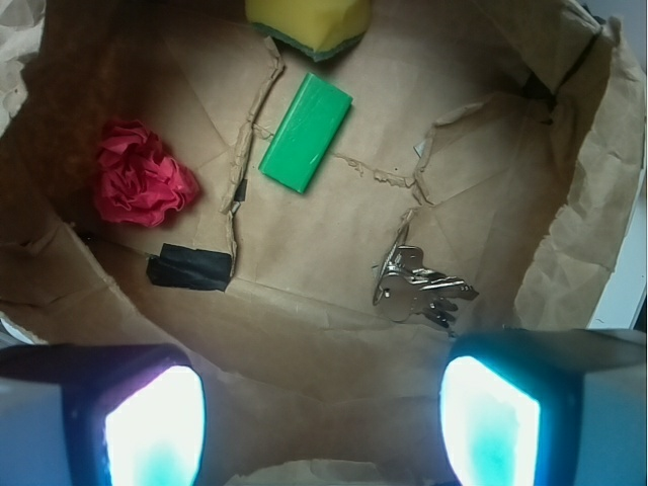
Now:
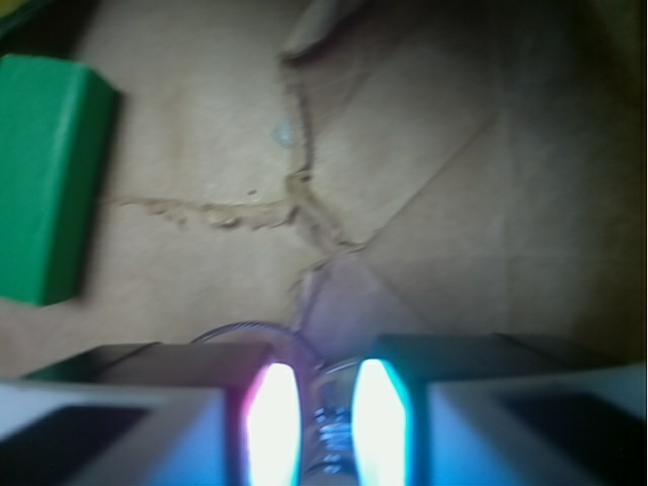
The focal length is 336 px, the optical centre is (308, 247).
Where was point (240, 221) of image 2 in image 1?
[387, 180]
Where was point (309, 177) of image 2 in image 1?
[423, 171]
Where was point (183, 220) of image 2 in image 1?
[362, 172]
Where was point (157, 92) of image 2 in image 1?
[368, 111]
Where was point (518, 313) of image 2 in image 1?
[488, 251]
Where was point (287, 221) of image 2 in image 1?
[408, 186]
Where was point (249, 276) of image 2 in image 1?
[383, 204]
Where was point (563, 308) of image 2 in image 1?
[506, 254]
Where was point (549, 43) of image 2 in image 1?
[540, 147]
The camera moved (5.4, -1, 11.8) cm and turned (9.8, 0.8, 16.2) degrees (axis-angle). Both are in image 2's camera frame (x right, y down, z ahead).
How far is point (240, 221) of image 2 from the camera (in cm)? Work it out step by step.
Same point in image 1: (387, 180)
Lens distortion: small
With the camera's turn undone = (387, 180) rotated by (-9.8, -0.8, -16.2) degrees = (367, 220)
Parallax in x = 367 - 240 = 127 px
Pixels from centre = 367 - 308 = 59 px
Depth = (focal length · move right - pixels from centre · move ahead) / parallax = (336 · 5.4 - 59 · 11.8) / 127 = (1814.4 - 696.2) / 127 = 1118.2 / 127 = 8.8 cm
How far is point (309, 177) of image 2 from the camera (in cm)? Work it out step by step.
Same point in image 1: (423, 171)
Lens distortion: small
With the camera's turn undone = (423, 171) rotated by (-9.8, -0.8, -16.2) degrees = (397, 202)
Parallax in x = 397 - 309 = 88 px
Pixels from centre = 397 - 308 = 89 px
Depth = (focal length · move right - pixels from centre · move ahead) / parallax = (336 · 5.4 - 89 · 11.8) / 88 = (1814.4 - 1050.2) / 88 = 764.2 / 88 = 8.7 cm
